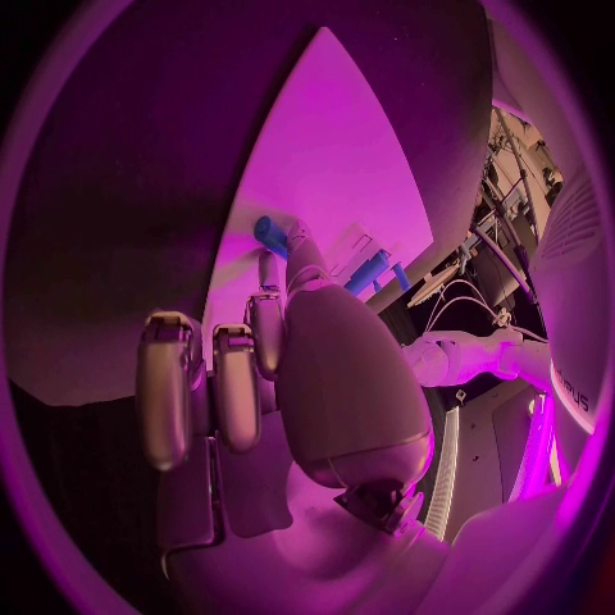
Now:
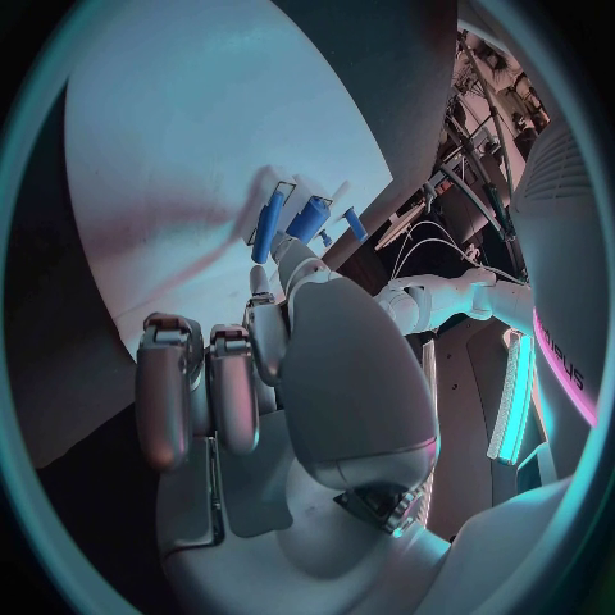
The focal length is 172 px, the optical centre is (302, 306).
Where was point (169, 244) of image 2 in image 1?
[278, 256]
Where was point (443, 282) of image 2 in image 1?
[473, 339]
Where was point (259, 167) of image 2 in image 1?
[350, 220]
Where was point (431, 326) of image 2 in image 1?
[458, 380]
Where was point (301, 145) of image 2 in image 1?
[378, 210]
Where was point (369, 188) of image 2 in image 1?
[414, 247]
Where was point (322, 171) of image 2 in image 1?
[385, 230]
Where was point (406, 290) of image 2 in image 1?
[438, 343]
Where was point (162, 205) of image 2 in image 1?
[288, 226]
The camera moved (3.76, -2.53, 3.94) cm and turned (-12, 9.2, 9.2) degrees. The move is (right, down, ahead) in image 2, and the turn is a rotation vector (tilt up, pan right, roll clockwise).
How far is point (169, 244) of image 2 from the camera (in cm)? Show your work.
Same point in image 1: (278, 256)
Lens distortion: too large to triangulate
Depth by eye: about 9.2 cm
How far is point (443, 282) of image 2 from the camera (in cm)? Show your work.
Same point in image 1: (473, 339)
Lens distortion: too large to triangulate
Depth by eye: about 34.3 cm
